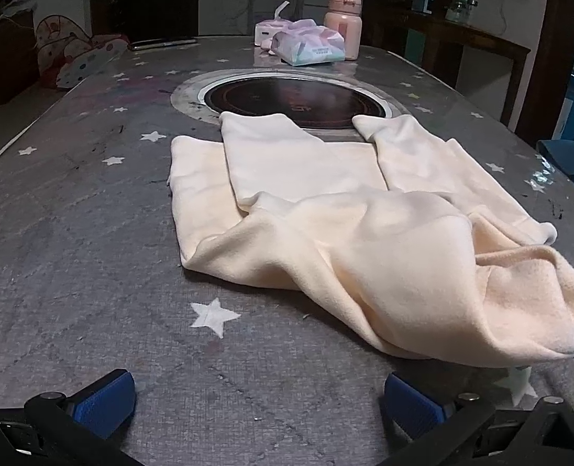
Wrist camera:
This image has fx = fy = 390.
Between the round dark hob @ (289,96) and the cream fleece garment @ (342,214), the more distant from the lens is the round dark hob.
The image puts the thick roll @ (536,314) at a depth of 12.1 centimeters.
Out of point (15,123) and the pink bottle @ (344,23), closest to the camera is the pink bottle @ (344,23).
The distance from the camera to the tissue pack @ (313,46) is 65.1 centimeters.
